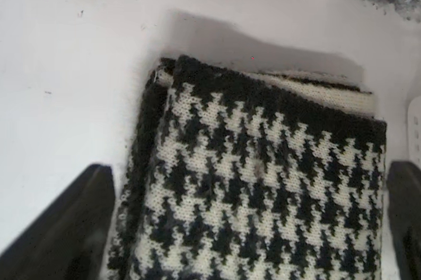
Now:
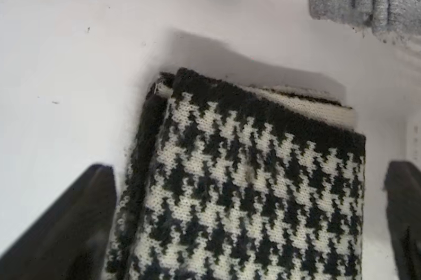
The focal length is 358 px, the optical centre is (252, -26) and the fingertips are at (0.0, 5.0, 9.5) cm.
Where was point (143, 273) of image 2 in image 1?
[144, 276]
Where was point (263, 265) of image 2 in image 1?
[275, 264]
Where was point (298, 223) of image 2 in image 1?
[312, 219]
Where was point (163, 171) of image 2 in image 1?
[163, 168]
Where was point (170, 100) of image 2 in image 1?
[170, 91]
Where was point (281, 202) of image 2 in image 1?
[293, 197]
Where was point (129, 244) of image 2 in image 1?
[130, 242]
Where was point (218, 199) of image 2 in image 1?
[224, 197]
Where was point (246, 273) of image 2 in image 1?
[256, 272]
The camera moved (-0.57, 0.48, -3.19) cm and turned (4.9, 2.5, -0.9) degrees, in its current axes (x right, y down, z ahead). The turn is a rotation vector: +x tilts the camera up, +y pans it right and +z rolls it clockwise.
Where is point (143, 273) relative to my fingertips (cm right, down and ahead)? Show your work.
Same point in image 1: (144, 276)
Lens distortion: small
With the camera's turn undone = (144, 276) rotated by (-4.9, -2.5, 0.9) degrees = (111, 336)
Disparity in y = 336 − 273 = 63 px
Pixels from centre = 336 − (-26) = 362 px
Depth = (focal length × move down − pixels from centre × move ahead) ÷ disparity = (358 × 0.48 − 362 × (-3.19)) ÷ 63 = (171.84 − (-1154.78)) ÷ 63 = 1326.62 ÷ 63 = 21.1 cm
Right of the camera ≈ -6.4 cm
Down from the camera ≈ 16.6 cm
Offset = (right, down, depth) − fingertips = (-6.4, 16.6, 21.1) − (0.0, 5.0, 9.5) = (-6.4, 11.6, 11.6) cm
Between the fingers? no
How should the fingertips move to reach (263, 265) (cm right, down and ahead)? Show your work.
Same point in image 1: (275, 264)
Lens distortion: small
With the camera's turn undone = (275, 264) rotated by (-4.9, -2.5, 0.9) degrees = (255, 318)
Disparity in y = 318 − 265 = 53 px
Pixels from centre = 318 − (-26) = 344 px
Depth = (focal length × move down − pixels from centre × move ahead) ÷ disparity = (358 × 0.48 − 344 × (-3.19)) ÷ 53 = (171.84 − (-1097.36)) ÷ 53 = 1269.2 ÷ 53 = 23.9 cm
Right of the camera ≈ 0.8 cm
Down from the camera ≈ 18.3 cm
Offset = (right, down, depth) − fingertips = (0.8, 18.3, 23.9) − (0.0, 5.0, 9.5) = (0.8, 13.3, 14.4) cm
Between the fingers? no
